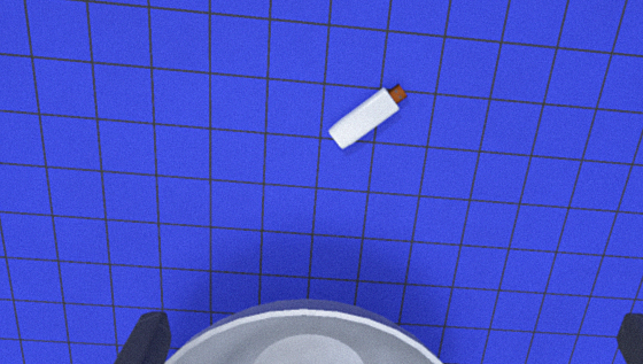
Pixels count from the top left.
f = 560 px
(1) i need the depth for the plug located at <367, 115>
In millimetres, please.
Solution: 279 millimetres
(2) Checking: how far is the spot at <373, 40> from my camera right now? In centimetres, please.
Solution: 27.3 centimetres
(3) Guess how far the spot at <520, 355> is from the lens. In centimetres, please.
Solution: 34.1 centimetres
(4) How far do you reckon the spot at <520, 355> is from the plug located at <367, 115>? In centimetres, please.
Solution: 18.5 centimetres
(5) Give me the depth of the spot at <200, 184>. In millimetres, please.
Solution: 302 millimetres
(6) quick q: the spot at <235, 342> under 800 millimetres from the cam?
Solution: yes
